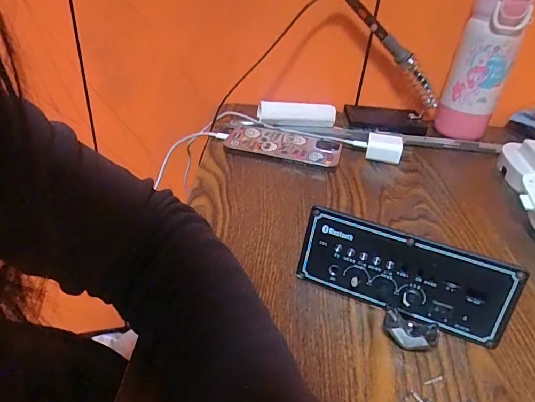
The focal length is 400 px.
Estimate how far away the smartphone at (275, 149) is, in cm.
51.8
